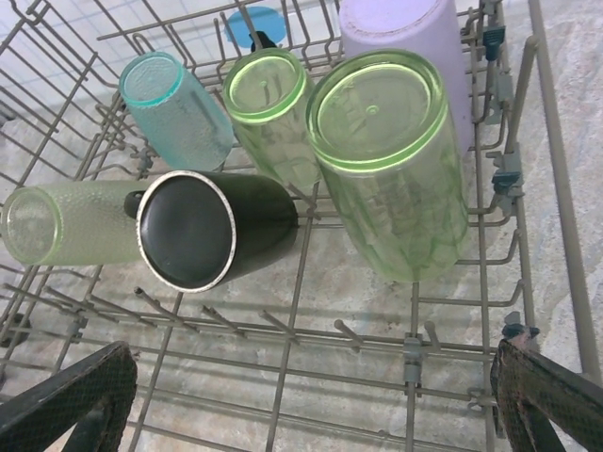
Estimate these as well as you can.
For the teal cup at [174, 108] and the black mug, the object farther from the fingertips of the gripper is the teal cup.
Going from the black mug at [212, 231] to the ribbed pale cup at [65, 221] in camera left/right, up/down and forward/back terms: 0.11 metres to the left, 0.01 metres up and 0.03 metres forward.
